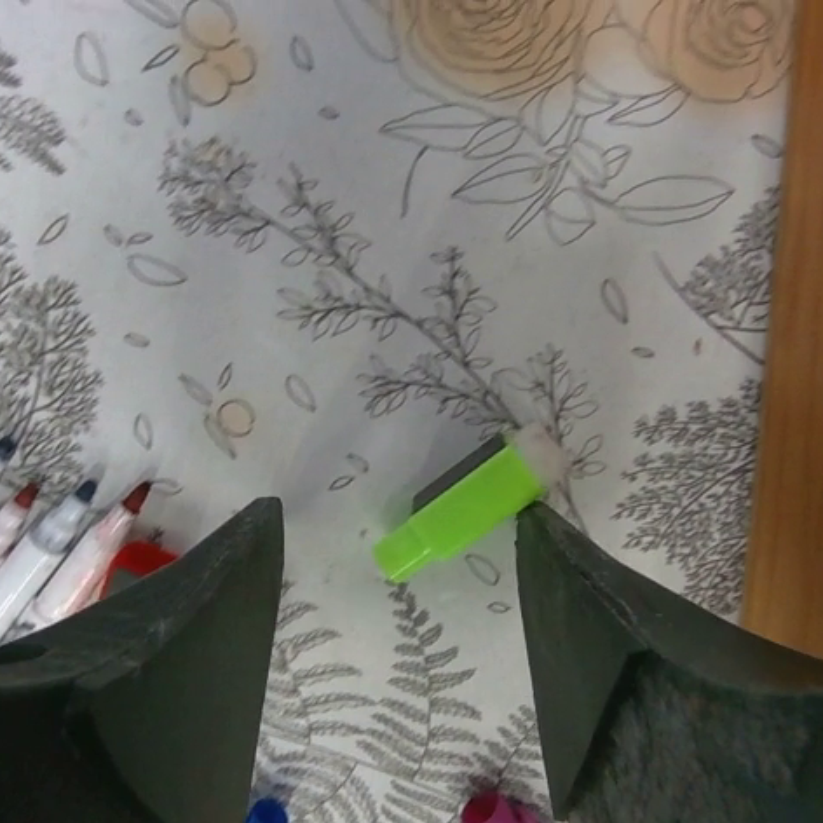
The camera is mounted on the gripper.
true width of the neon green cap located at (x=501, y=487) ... 1.1 cm.
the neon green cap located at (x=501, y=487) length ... 3.6 cm.
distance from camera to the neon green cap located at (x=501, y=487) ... 14.5 cm.
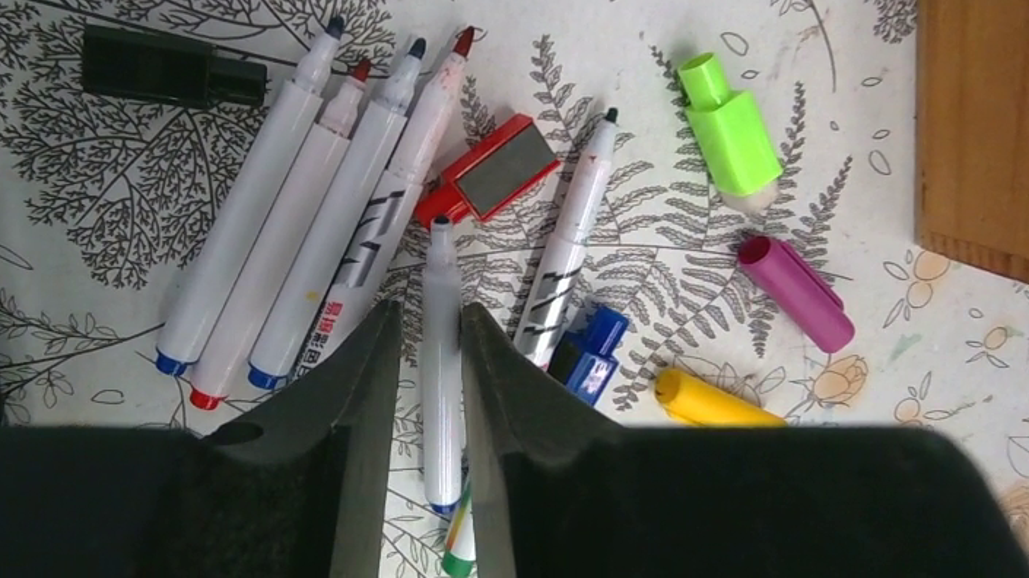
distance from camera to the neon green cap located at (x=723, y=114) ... 14.6 cm.
